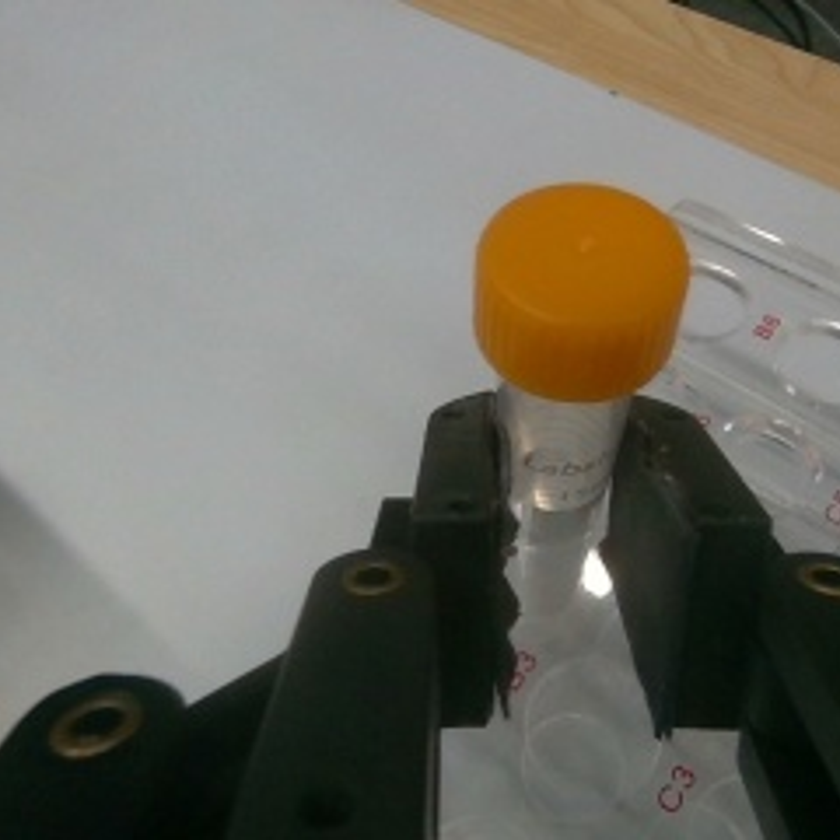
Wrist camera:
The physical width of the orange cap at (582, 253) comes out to 1.6 cm.
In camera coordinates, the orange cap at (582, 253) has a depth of 6.2 cm.
